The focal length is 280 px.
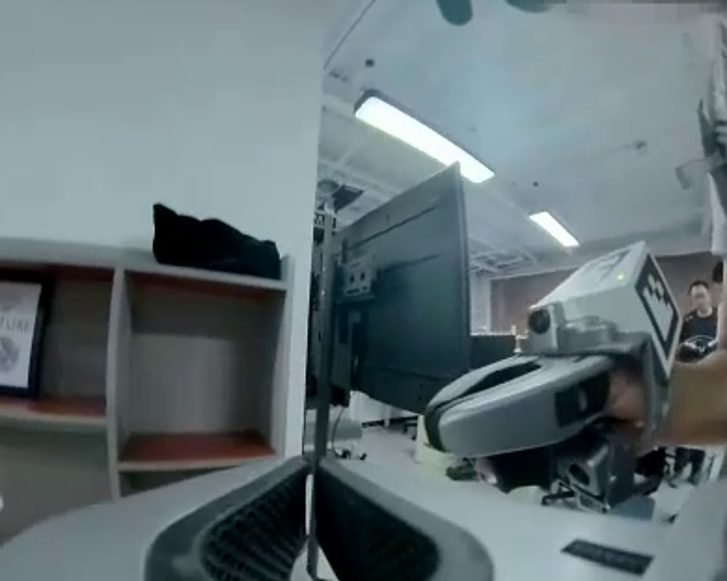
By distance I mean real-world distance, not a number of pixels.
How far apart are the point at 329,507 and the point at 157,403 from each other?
1.556 feet

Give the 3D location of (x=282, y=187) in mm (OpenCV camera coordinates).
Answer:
(-172, -233, 594)

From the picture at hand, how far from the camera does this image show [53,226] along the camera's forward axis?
31.2 cm

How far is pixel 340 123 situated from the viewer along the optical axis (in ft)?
6.88

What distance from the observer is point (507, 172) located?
2.76 metres

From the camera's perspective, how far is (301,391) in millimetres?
555

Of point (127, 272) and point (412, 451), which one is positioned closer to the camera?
point (127, 272)

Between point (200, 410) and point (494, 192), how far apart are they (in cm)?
309.8

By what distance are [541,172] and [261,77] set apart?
298.0cm

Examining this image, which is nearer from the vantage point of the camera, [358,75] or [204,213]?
[204,213]

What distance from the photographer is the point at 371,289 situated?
91.0 centimetres

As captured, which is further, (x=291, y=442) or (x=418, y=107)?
(x=418, y=107)

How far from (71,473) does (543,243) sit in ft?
16.98

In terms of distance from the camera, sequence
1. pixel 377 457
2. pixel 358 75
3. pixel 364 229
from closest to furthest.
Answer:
pixel 364 229, pixel 358 75, pixel 377 457

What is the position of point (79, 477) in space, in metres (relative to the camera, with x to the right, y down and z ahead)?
(-0.485, 0.324, 0.268)

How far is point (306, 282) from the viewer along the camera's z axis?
601 millimetres

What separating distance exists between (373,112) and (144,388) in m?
1.72

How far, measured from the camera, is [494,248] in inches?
174.65

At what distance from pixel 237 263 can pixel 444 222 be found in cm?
59.1

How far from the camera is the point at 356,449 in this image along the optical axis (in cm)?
287.6

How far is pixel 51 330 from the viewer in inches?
11.46

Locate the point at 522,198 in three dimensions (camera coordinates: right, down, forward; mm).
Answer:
(1863, -1083, 3152)

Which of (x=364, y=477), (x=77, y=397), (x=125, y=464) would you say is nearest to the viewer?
(x=364, y=477)
